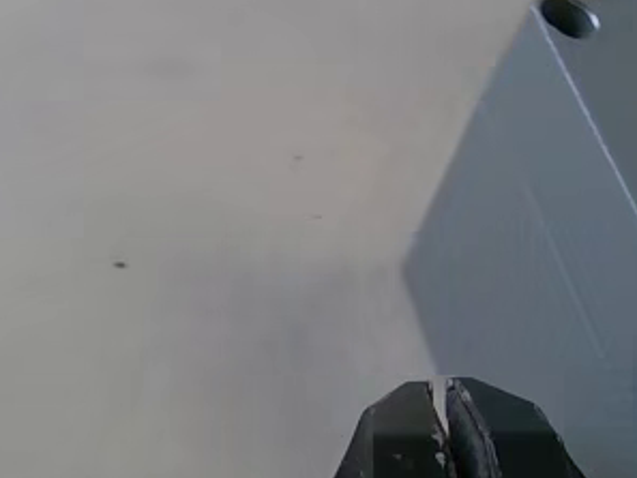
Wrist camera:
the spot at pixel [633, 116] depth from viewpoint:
99 mm
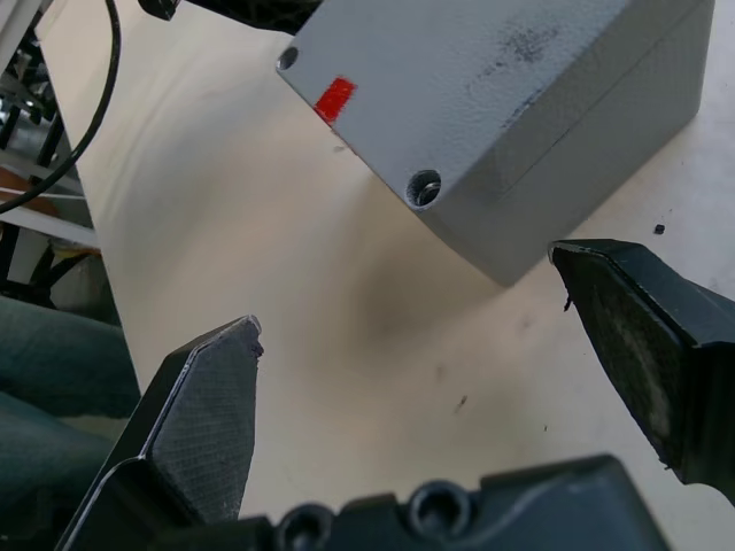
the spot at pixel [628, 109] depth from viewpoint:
111 mm
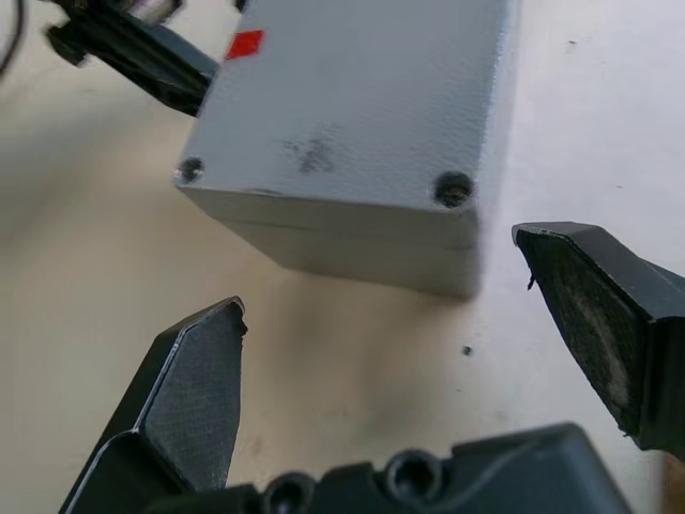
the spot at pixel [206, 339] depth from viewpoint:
88 mm
